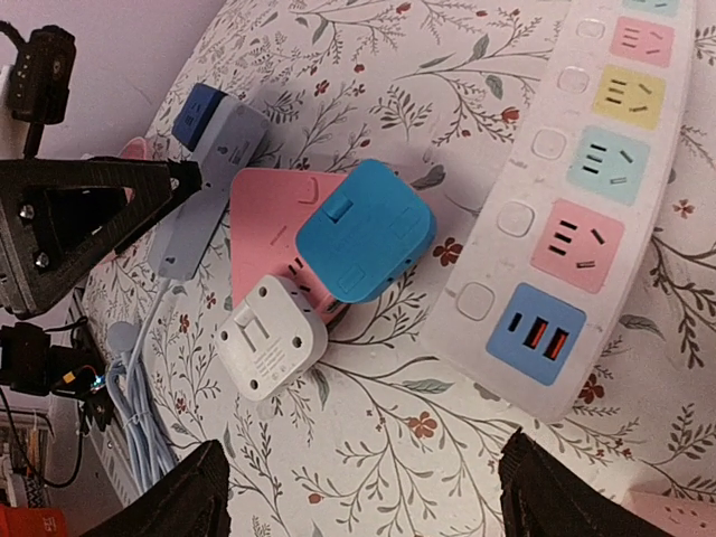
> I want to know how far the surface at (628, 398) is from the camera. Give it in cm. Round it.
Estimated at 14 cm.
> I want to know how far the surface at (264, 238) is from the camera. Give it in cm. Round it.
Estimated at 23 cm.
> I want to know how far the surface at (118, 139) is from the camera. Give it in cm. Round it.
Estimated at 55 cm.
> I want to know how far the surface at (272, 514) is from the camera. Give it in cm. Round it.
Estimated at 23 cm.
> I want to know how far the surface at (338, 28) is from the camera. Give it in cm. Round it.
Estimated at 32 cm.
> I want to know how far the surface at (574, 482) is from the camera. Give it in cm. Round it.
Estimated at 6 cm.
